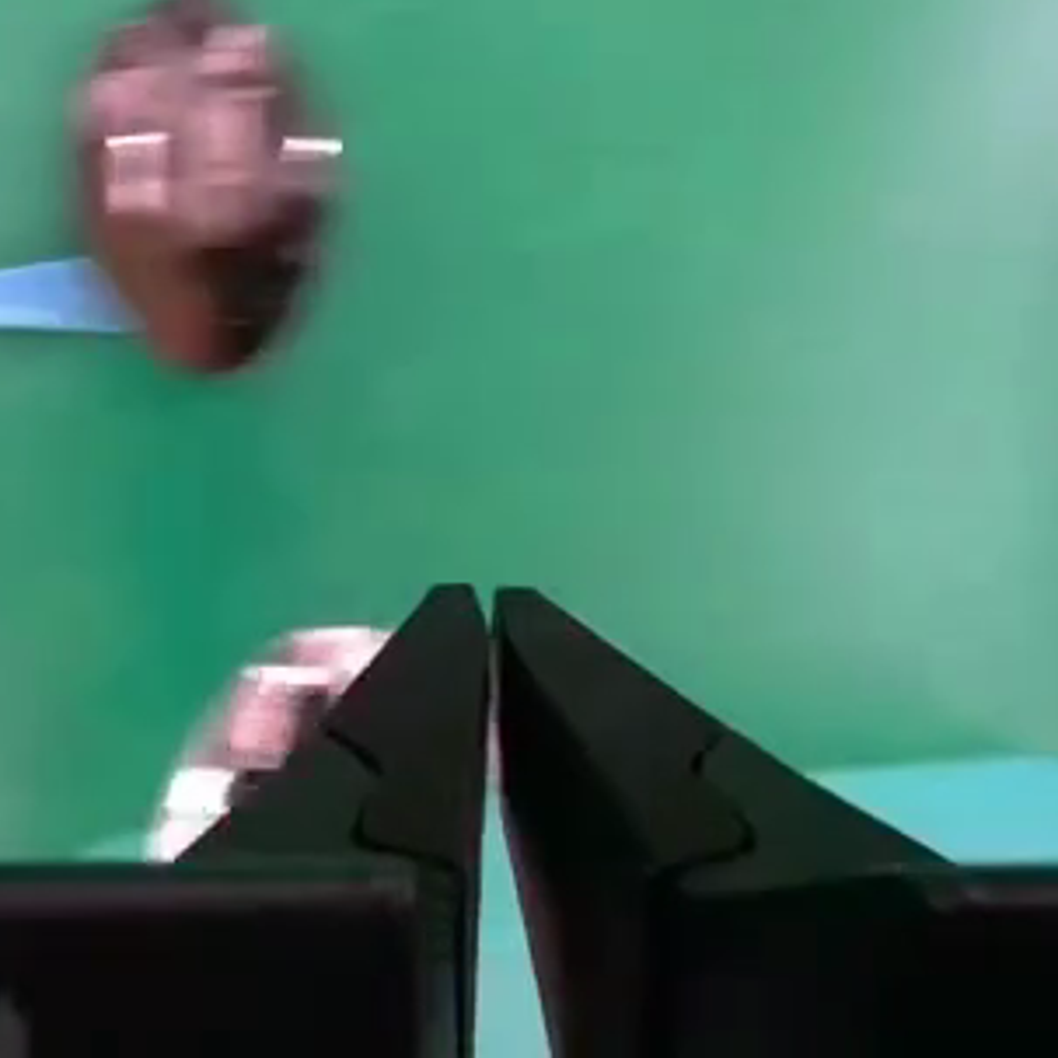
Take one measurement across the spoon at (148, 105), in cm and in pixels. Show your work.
True size ≈ 3.5 cm
Endpoints: (75, 130), (284, 60)
Apparent size = √((284 - 75)² + (130 - 60)²) = 220 px
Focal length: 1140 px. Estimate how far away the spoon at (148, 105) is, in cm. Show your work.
Distance = focal length · true size / apparent size = 1140 · 3.5 / 220 = 18.1 cm
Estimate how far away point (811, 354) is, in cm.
23.6
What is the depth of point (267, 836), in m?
0.06
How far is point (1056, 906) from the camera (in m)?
0.04
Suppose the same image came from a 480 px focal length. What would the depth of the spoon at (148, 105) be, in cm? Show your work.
Distance = focal length · true size / apparent size = 480 · 3.5 / 220 = 7.6 cm
